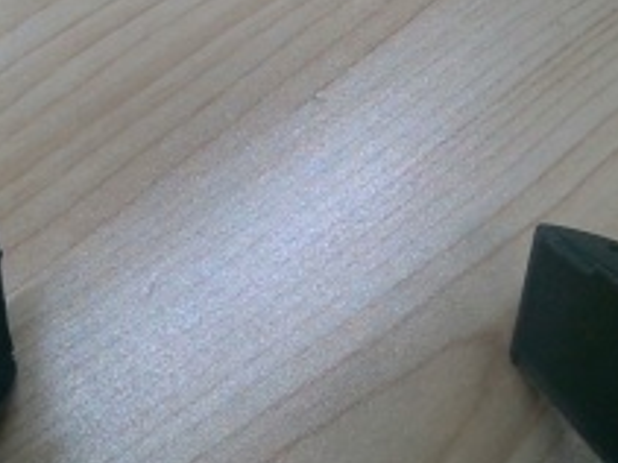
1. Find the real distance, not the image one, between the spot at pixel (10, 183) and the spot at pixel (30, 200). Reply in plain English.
Between the spot at pixel (10, 183) and the spot at pixel (30, 200), the distance is 0.6 cm.
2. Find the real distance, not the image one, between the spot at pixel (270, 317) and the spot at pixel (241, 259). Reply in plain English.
Between the spot at pixel (270, 317) and the spot at pixel (241, 259), the distance is 1.2 cm.
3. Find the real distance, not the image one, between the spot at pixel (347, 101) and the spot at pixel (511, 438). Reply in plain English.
Between the spot at pixel (347, 101) and the spot at pixel (511, 438), the distance is 6.9 cm.
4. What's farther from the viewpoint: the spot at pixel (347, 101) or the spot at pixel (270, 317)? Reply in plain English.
Between the spot at pixel (270, 317) and the spot at pixel (347, 101), the one that lies farther from the camera is the spot at pixel (347, 101).
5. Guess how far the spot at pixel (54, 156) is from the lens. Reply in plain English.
The distance from the camera to the spot at pixel (54, 156) is 11.4 cm.
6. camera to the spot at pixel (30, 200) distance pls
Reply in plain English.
The spot at pixel (30, 200) has a depth from the camera of 11.0 cm.
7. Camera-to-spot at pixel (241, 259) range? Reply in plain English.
The z-distance from the camera to the spot at pixel (241, 259) is 11.1 cm.
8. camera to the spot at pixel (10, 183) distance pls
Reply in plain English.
From the lens, the spot at pixel (10, 183) is about 11.1 cm away.
